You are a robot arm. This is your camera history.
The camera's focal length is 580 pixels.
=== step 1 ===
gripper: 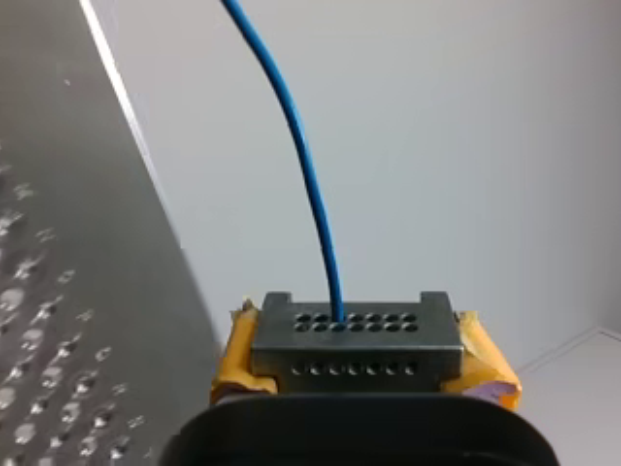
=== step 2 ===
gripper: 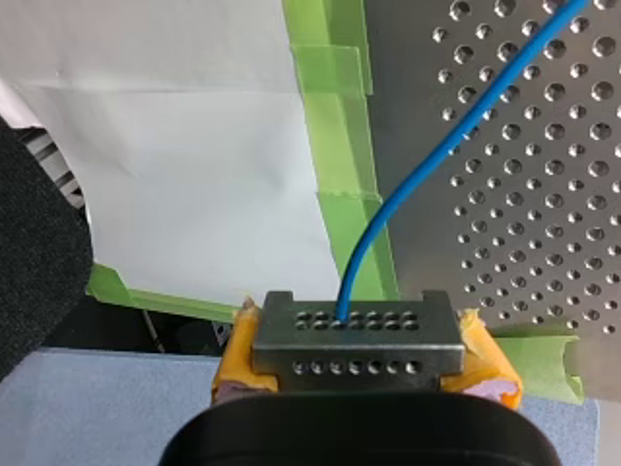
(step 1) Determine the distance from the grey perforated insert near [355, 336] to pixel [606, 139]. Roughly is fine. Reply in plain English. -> Taking depth into account, the grey perforated insert near [355, 336] and pixel [606, 139] are 142 cm apart.
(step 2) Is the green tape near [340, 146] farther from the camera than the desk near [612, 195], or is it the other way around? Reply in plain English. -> As for the green tape near [340, 146] and the desk near [612, 195], the farther away is the green tape.
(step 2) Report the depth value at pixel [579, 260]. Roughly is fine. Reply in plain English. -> Pixel [579, 260] sits 31 cm from the camera.
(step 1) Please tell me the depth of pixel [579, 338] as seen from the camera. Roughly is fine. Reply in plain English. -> The estimated depth of pixel [579, 338] from the camera is 143 cm.
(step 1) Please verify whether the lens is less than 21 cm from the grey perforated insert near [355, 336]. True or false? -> True.
